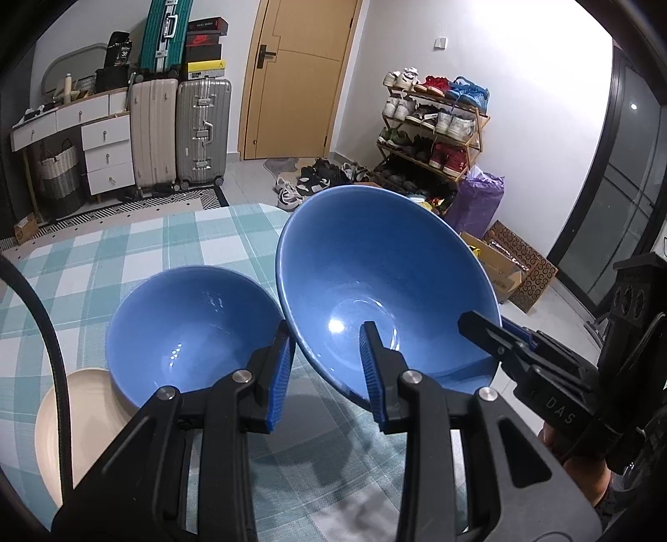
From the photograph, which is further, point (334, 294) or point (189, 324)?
point (189, 324)

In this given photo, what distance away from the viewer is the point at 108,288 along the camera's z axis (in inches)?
11.48

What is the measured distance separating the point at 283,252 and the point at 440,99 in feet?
4.929

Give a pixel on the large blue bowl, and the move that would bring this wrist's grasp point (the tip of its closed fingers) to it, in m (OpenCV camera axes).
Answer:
(375, 267), offset (0.040, -0.029, 0.075)

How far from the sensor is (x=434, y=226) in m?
0.202

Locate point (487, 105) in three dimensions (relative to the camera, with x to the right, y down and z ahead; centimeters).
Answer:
(92.5, -89.0, 106.0)

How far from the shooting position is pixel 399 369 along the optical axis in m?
0.082

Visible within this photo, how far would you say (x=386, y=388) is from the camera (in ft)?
0.241

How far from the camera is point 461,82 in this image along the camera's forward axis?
41.76 inches

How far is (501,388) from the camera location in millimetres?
772

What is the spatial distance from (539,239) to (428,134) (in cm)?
93.9

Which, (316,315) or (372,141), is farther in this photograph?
(372,141)

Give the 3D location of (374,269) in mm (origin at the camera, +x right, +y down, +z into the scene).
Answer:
(38, 8, 206)

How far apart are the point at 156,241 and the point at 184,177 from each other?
4.287 feet

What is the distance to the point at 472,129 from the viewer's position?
3.628ft

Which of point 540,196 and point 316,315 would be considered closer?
point 316,315

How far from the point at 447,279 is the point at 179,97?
164.9 centimetres

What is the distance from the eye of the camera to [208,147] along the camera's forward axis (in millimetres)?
1394
